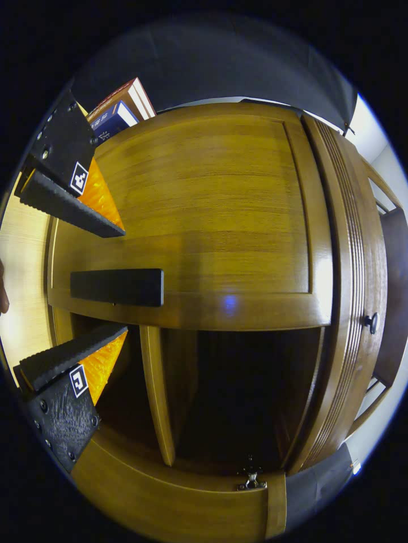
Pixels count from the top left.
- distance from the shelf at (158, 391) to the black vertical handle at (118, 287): 0.13 m.
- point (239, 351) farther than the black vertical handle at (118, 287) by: 0.29 m.
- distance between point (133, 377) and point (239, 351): 0.39 m.
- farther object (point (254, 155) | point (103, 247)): Point (103, 247).
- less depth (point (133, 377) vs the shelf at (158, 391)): The shelf at (158, 391).
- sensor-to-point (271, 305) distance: 0.14 m.
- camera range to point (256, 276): 0.15 m.
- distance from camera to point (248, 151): 0.16 m.
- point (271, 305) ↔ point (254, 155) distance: 0.15 m.
